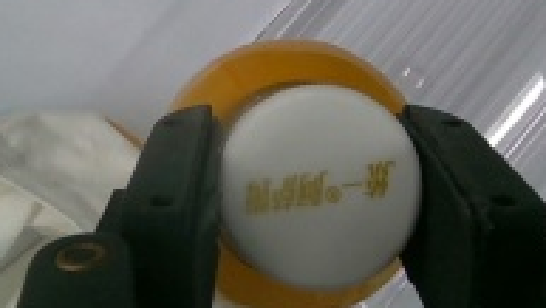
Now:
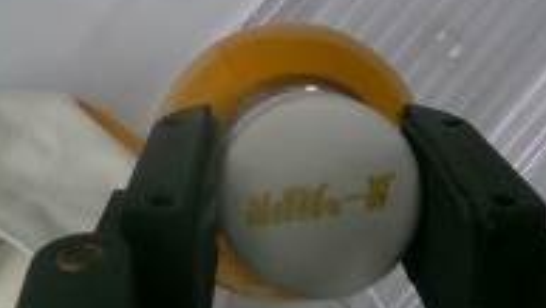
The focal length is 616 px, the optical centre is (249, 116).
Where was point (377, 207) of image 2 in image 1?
moved
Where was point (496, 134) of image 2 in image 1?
hidden
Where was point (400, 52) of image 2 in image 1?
hidden
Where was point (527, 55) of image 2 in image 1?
[481, 86]
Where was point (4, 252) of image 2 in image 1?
hidden
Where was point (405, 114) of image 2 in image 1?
on the gripper
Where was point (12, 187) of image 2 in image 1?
[58, 180]
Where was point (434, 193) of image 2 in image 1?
on the gripper
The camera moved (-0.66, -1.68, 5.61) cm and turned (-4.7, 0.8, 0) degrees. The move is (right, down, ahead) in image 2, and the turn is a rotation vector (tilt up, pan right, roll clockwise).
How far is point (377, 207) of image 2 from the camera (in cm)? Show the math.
Same point in image 1: it moved, so can't triangulate
Depth by eye ≈ 8.9 cm
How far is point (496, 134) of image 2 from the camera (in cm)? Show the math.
Same point in image 1: hidden, so can't triangulate
Depth by eye ≈ 30.2 cm
